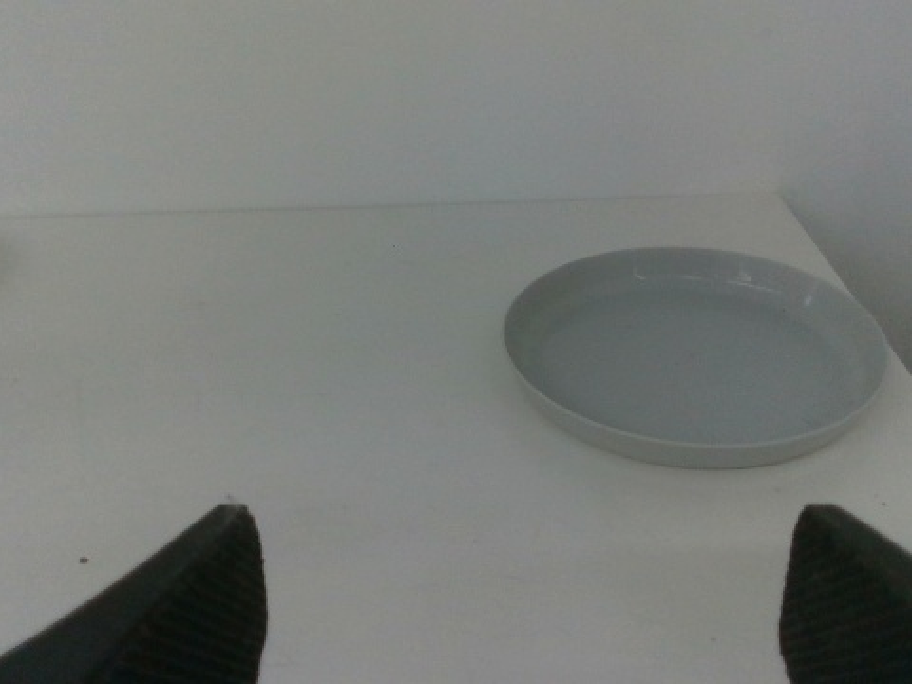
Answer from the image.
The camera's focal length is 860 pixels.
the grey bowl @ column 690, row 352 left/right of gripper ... Right
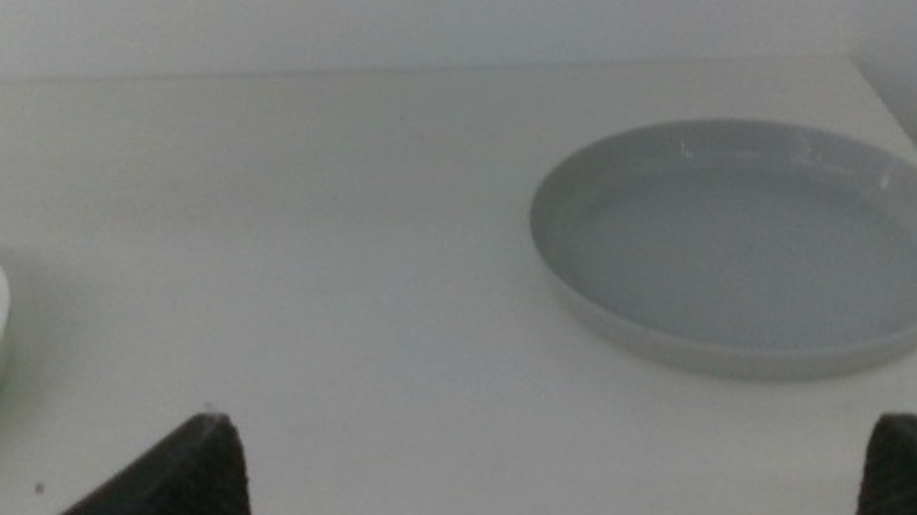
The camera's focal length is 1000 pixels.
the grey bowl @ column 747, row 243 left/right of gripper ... Right
